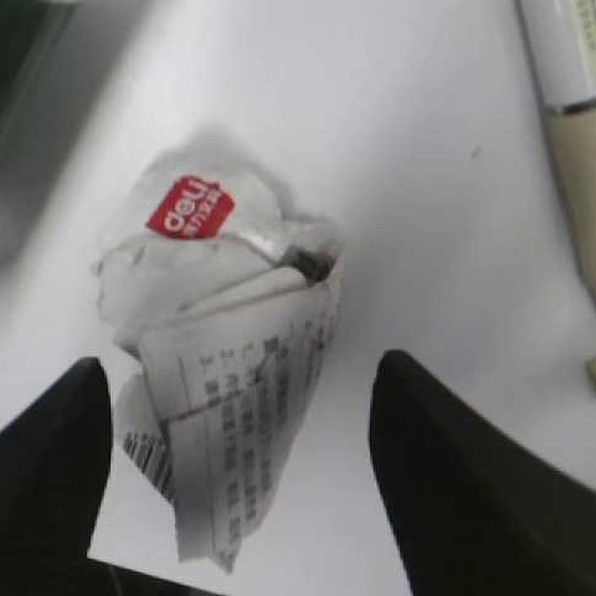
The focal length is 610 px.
Fingertips: closer than 3.4cm to the waste paper at 221,360?
(A) No (B) Yes
Answer: B
